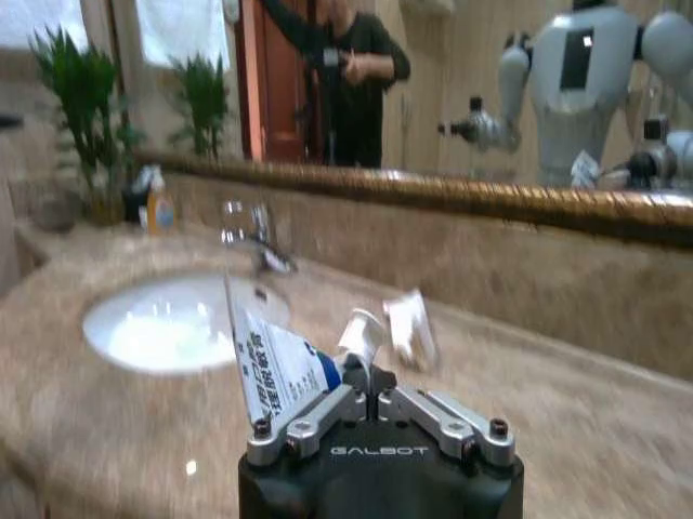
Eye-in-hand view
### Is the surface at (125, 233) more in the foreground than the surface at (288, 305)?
no

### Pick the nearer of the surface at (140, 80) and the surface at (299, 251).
the surface at (299, 251)

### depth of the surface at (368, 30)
about 178.6 cm

